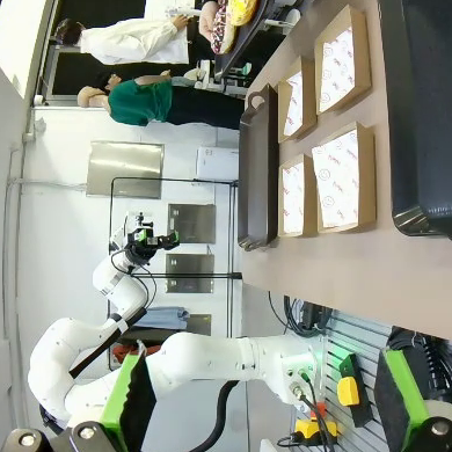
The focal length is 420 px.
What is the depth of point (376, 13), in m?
0.533
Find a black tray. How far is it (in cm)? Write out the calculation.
Position in the image: (256, 205)
Edges: (257, 247), (259, 91)
Size in pixels = √((259 − 257)² + (247 − 91)²) = 156 px
True size ≈ 40.8 cm
Depth = focal length × true size ÷ size in pixels = 420 × 40.8 ÷ 156 = 109.8 cm
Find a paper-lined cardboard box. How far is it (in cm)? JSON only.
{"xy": [300, 107], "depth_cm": 79.7}
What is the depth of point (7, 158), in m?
3.447
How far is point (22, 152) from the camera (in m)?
3.805
